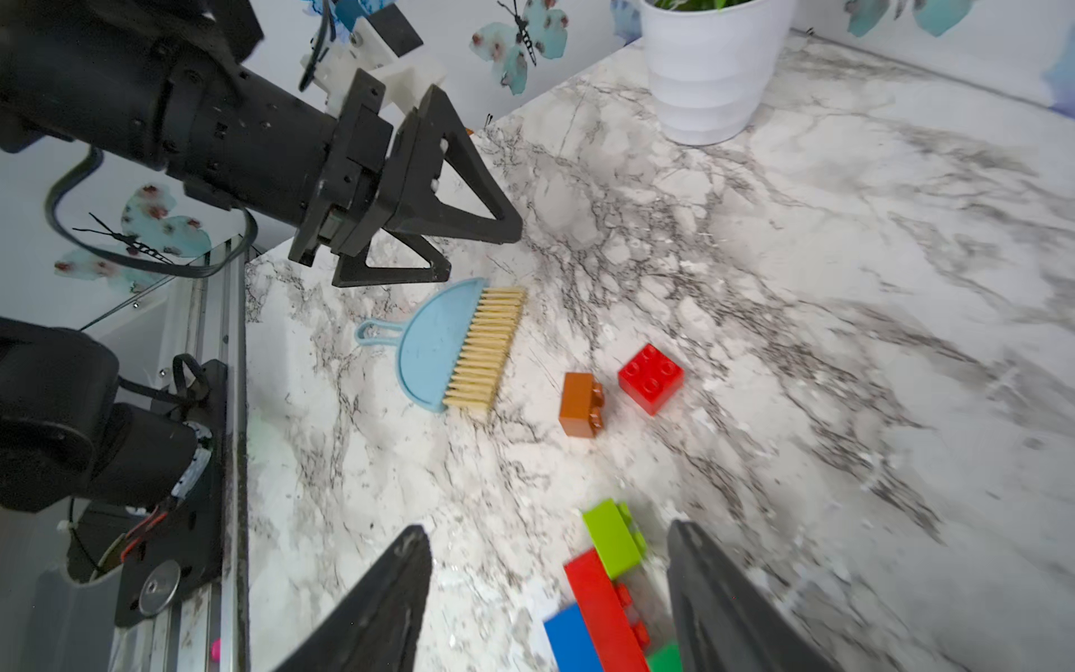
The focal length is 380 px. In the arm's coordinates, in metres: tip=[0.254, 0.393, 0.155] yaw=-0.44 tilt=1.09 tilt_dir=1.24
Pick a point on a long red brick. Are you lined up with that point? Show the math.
Long red brick: pixel (604, 610)
Spot straight below the gripper: (592, 583)
Error right in the image: about 0.005 m
Error up in the image: about -0.010 m
Image right, in the arm's axes = (cos(yaw), sin(yaw)) = (cos(-0.44), sin(-0.44)) = (0.905, -0.426)
Image up, in the arm's axes = (-sin(yaw), cos(yaw)) = (0.426, 0.905)
Move = error right * image right + error up * image up = 0.005 * (0.905, -0.426) + (-0.010) * (0.426, 0.905) = (0.000, -0.011) m
New position = tip + move = (0.254, 0.393) + (0.000, -0.011) = (0.254, 0.382) m
Length of the move = sqrt(0.000^2 + (-0.011)^2) = 0.011 m
Lined up (within 0.02 m)? 0.011 < 0.02, so yes
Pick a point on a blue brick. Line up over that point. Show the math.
Blue brick: pixel (573, 639)
Spot straight below the gripper: (592, 583)
Error right in the image: about -0.011 m
Error up in the image: about -0.021 m
Image right, in the arm's axes = (cos(yaw), sin(yaw)) = (cos(-0.44), sin(-0.44)) = (0.905, -0.426)
Image up, in the arm's axes = (-sin(yaw), cos(yaw)) = (0.426, 0.905)
Move = error right * image right + error up * image up = -0.011 * (0.905, -0.426) + (-0.021) * (0.426, 0.905) = (-0.019, -0.014) m
New position = tip + move = (0.254, 0.393) + (-0.019, -0.014) = (0.235, 0.379) m
Length of the move = sqrt((-0.019)^2 + (-0.014)^2) = 0.024 m
Lined up to begin with (within 0.02 m)? 0.024 >= 0.02, so no
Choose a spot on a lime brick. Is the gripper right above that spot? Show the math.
Lime brick: pixel (610, 538)
Spot straight below the gripper: (592, 583)
Error right in the image: about 0.011 m
Error up in the image: about 0.019 m
Image right, in the arm's axes = (cos(yaw), sin(yaw)) = (cos(-0.44), sin(-0.44)) = (0.905, -0.426)
Image up, in the arm's axes = (-sin(yaw), cos(yaw)) = (0.426, 0.905)
Move = error right * image right + error up * image up = 0.011 * (0.905, -0.426) + 0.019 * (0.426, 0.905) = (0.018, 0.013) m
New position = tip + move = (0.254, 0.393) + (0.018, 0.013) = (0.272, 0.406) m
Length of the move = sqrt(0.018^2 + 0.013^2) = 0.022 m
Lined up (within 0.02 m)? 0.022 >= 0.02, so no
